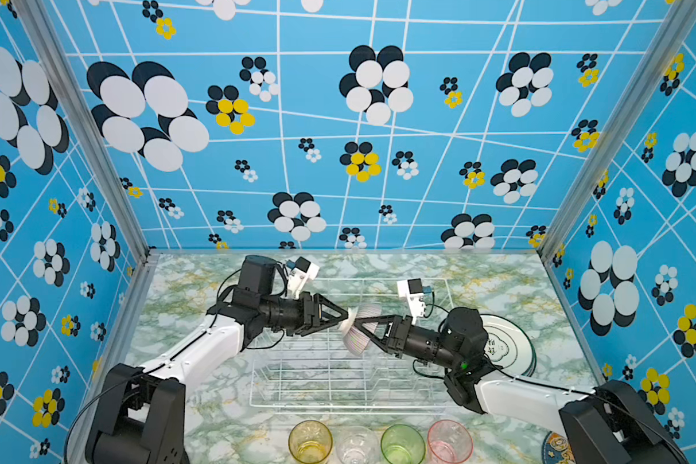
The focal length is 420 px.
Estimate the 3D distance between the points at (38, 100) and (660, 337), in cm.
131.3
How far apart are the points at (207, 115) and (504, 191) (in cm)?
77.3
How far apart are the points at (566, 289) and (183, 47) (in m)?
1.12
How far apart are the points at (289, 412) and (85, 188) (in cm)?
70.4
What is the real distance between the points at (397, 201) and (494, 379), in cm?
61.7
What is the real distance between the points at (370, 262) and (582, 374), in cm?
58.2
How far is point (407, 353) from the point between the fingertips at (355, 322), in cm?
11.2
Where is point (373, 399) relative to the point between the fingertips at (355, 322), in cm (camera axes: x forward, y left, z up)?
10.7, -4.9, -17.5
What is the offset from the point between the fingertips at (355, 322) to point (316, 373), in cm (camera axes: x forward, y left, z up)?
18.1, 7.5, -13.3
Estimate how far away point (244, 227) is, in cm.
121.9
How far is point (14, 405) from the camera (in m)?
0.76
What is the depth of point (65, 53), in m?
0.85
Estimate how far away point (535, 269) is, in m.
1.18
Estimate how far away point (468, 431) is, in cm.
88.7
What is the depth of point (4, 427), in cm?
74.0
